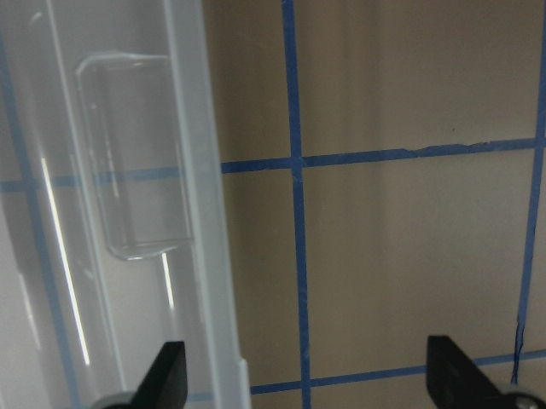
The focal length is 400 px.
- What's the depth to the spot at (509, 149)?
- about 0.372 metres
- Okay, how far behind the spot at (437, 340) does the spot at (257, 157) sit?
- about 0.216 metres
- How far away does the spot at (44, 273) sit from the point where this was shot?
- about 0.365 metres
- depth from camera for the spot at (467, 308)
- about 0.411 metres
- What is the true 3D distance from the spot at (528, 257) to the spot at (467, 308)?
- about 0.080 metres
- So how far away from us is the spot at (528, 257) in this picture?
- about 0.402 metres
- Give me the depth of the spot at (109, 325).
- about 0.383 metres
